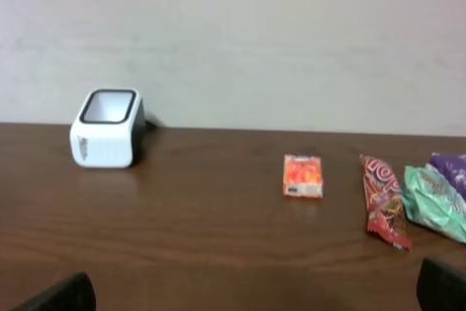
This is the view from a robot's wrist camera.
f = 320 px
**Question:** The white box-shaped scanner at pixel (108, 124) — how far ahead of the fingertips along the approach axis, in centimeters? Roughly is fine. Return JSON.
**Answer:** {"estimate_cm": 37}

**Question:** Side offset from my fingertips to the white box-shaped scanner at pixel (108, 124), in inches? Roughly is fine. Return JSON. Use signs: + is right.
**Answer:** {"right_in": -8}

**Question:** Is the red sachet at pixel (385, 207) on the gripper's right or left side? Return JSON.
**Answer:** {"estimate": "right"}

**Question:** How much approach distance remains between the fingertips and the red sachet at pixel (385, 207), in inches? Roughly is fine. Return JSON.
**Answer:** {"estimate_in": 10}

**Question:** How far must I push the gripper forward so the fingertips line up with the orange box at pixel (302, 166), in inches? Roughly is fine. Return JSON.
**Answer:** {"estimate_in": 13}

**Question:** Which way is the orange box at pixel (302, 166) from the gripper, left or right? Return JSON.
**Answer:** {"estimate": "right"}

